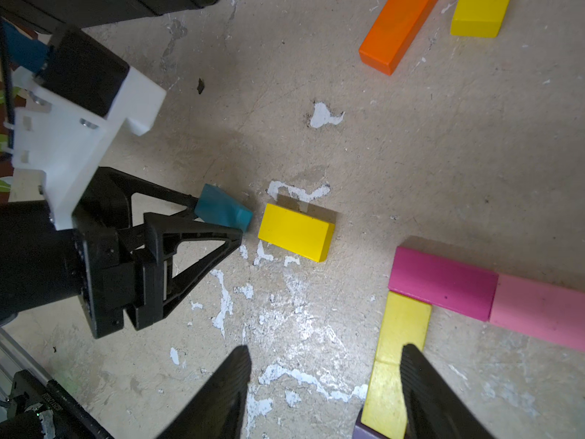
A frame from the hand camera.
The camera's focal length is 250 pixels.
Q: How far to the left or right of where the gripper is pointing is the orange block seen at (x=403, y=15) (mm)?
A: 57 mm to the right
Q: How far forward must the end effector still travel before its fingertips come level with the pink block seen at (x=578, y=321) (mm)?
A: ~35 mm
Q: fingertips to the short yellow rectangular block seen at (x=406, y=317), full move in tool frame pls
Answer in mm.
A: 55 mm to the right, 42 mm down, 59 mm forward
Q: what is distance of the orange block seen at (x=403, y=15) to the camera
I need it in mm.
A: ~178 mm
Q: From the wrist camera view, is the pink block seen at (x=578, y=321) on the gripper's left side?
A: No
